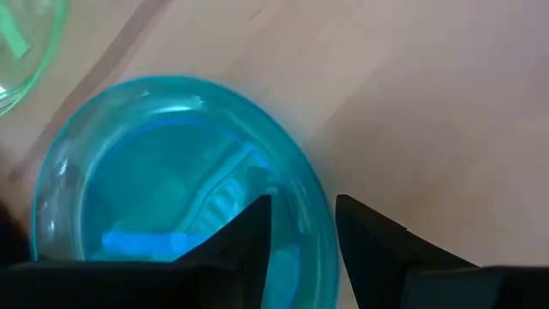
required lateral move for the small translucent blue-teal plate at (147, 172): Left.
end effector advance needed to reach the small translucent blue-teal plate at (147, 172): 3.1 cm.
